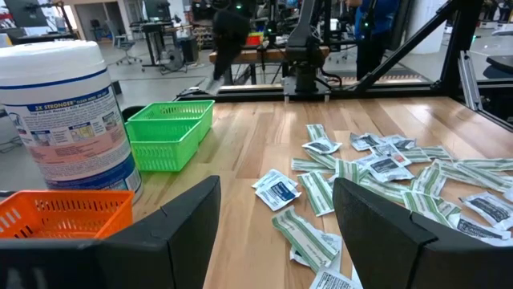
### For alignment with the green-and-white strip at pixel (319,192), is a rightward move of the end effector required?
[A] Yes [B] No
[A]

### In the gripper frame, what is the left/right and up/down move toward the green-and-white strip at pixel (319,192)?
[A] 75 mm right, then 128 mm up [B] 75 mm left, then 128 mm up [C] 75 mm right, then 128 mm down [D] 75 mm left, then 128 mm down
[C]

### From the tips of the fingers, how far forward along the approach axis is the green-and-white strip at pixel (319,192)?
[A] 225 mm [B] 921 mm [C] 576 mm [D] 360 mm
[A]

